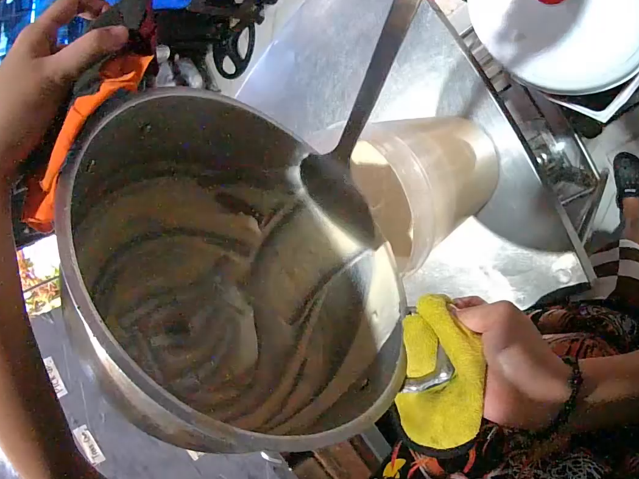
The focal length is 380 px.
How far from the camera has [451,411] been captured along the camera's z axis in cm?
21.9

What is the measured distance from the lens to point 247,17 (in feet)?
5.996

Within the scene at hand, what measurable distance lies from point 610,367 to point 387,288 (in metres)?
0.194

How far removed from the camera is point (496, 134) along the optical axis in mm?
431

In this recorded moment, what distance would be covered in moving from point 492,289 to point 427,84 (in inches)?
12.44

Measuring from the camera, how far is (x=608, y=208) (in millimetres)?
917

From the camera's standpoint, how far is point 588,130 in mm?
892

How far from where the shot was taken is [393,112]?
52.8cm

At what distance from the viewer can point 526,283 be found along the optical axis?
46.3cm

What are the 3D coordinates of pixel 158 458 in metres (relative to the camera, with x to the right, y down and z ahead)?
(-0.545, 0.668, 0.949)

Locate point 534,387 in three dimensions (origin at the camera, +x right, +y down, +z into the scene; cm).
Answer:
(12.6, 9.3, 18.7)

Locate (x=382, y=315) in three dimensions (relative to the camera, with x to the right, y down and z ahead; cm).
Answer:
(5.2, 6.5, 31.1)

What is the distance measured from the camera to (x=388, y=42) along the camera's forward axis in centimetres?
20.3

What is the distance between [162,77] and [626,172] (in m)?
2.322

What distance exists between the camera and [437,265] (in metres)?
0.575

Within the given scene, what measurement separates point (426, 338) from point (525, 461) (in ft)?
0.379
